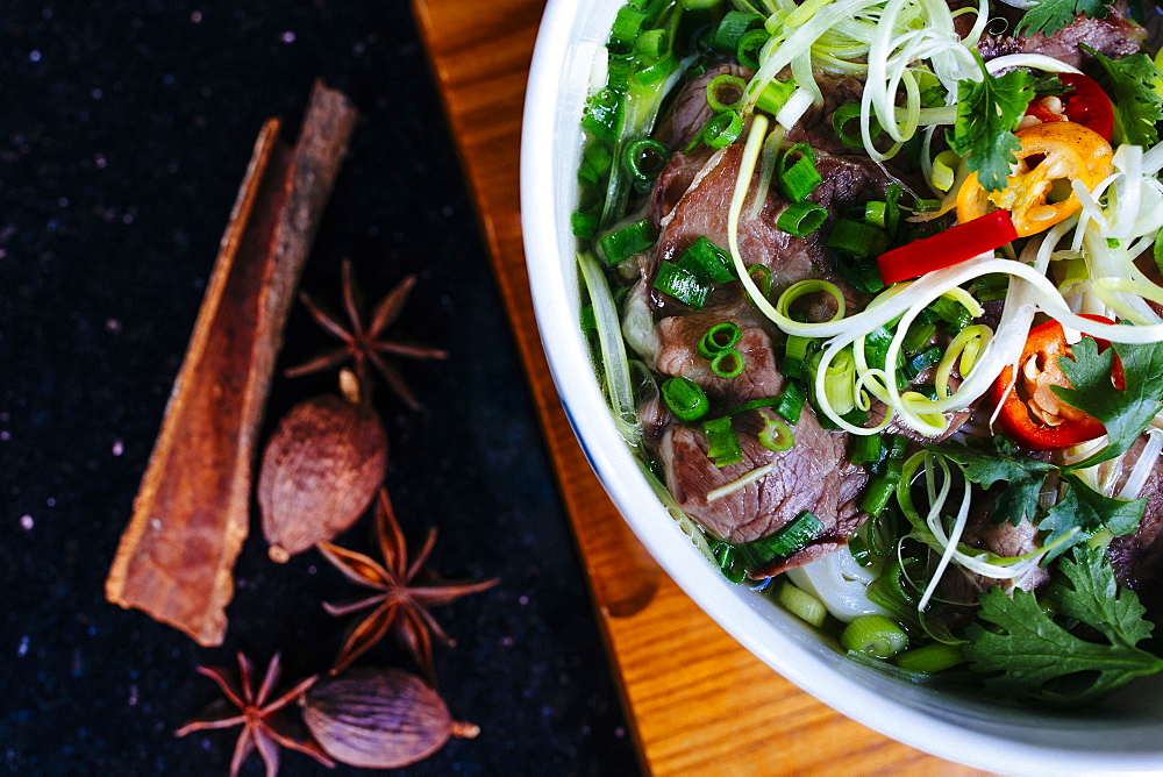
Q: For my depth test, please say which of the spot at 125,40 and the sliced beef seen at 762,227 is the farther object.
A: spot at 125,40
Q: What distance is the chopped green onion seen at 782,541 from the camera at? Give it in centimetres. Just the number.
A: 23.2
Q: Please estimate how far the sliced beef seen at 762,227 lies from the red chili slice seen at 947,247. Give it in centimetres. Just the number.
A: 3.5
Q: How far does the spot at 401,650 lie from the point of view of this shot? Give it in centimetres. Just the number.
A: 33.0
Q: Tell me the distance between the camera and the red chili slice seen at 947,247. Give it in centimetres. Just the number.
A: 21.1
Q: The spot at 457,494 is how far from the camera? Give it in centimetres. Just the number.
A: 33.0
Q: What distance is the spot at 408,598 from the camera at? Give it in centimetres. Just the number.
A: 32.4
